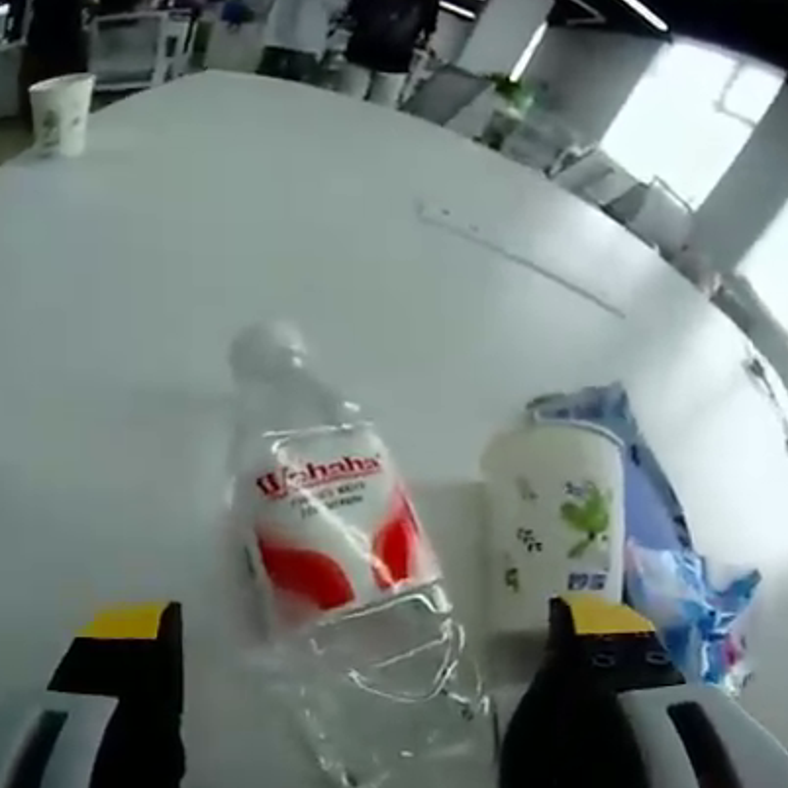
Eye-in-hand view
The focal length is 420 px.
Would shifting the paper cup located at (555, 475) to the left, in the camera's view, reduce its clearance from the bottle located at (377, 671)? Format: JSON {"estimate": "yes"}
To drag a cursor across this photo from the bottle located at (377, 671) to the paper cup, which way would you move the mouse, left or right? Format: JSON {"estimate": "right"}
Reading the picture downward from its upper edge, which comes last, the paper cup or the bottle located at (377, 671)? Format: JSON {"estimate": "the bottle"}
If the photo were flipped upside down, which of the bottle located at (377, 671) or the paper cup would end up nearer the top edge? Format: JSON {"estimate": "the bottle"}
